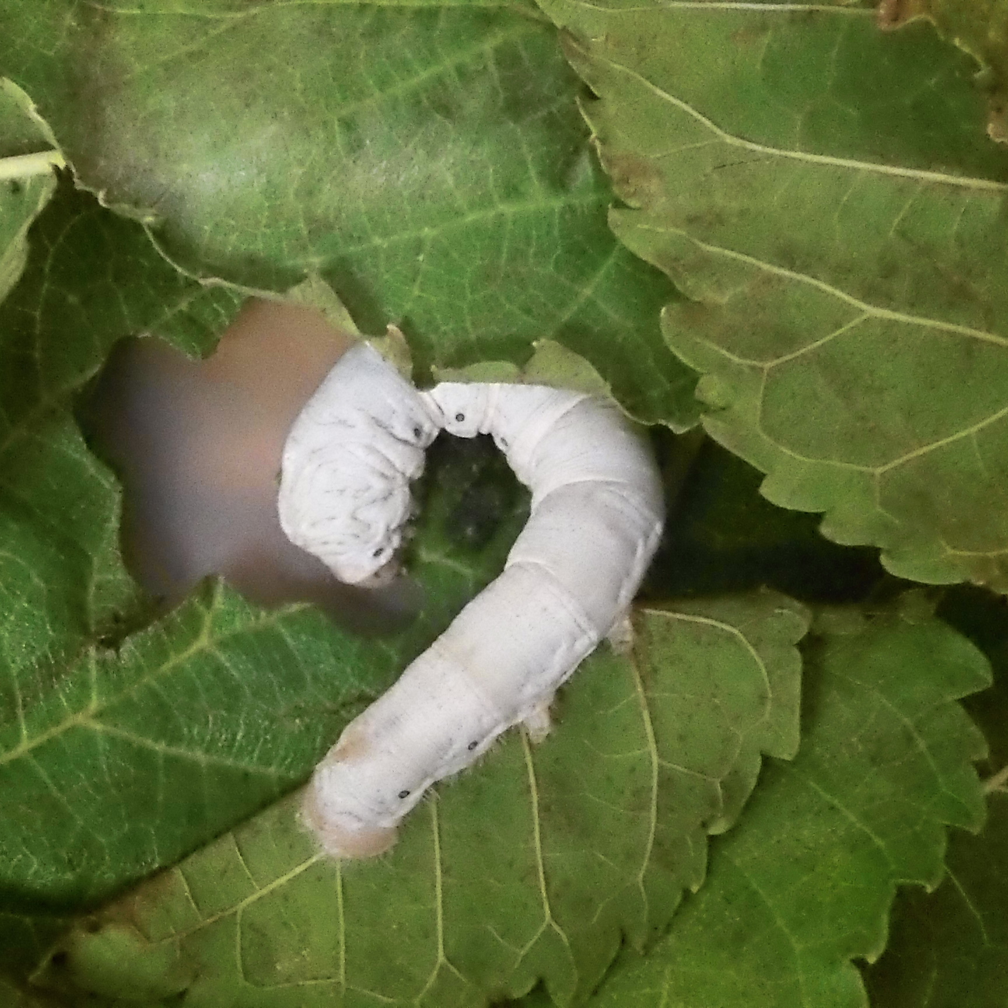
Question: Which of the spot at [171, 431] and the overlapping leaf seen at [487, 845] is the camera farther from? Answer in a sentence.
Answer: Given the spot at [171, 431] and the overlapping leaf seen at [487, 845], the farther one from the lens is the spot at [171, 431].

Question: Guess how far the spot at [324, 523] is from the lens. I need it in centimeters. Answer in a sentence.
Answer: From the viewpoint of this photo, the spot at [324, 523] is 15.7 cm away.

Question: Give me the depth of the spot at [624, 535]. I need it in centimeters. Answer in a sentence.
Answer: The spot at [624, 535] appears at a camera distance of 14.6 cm.

